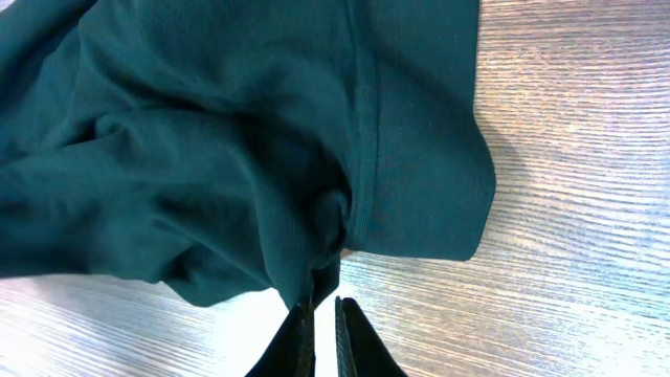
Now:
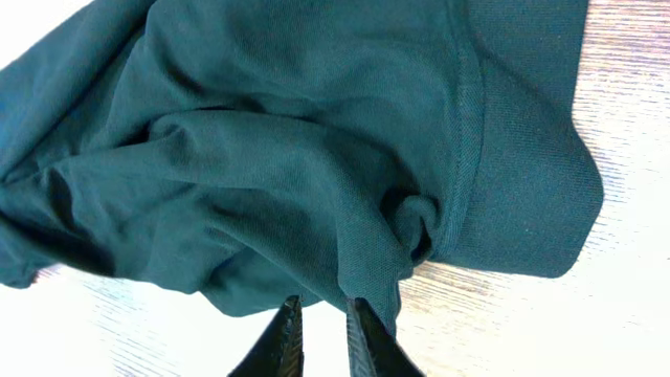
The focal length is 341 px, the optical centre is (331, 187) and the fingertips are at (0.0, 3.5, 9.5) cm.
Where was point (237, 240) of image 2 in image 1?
[184, 233]
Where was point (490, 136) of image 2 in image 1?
[385, 132]
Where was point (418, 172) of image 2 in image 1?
[331, 166]
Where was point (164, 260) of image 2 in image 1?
[127, 253]
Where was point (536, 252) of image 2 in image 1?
[442, 238]
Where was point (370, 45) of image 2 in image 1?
[279, 51]
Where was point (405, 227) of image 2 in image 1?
[323, 218]
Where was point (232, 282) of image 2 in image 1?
[196, 272]
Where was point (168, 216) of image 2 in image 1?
[123, 212]
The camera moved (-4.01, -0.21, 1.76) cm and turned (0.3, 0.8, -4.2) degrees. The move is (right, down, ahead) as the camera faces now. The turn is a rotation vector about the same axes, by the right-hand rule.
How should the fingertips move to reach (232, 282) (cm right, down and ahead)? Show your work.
In image 1: (196, 272)
Lens distortion: small
With the camera's turn undone = (196, 272) rotated by (-0.3, -0.8, 4.2) degrees = (184, 264)
Parallax in x = 184 - 232 = -48 px
Pixels from centre = 184 - 331 = -147 px
Depth = (focal length * move right - pixels from centre * move ahead) / parallax = (341 * (-4.01) - (-147) * 1.76) / (-48) = (-1367.41 - (-258.72)) / (-48) = -1108.69 / (-48) = 23.1 cm
Right of the camera = (x - centre x) * depth / focal length = (232 - 331) * 23.1 / 341 = -6.7 cm
Down from the camera = (y - centre y) * depth / focal length = (282 - 187) * 23.1 / 341 = 6.4 cm
Offset = (right, down, depth) - fingertips = (-6.7, 6.4, 23.1) - (0.0, 3.5, 9.5) = (-6.7, 2.9, 13.6) cm
Between the fingers? no
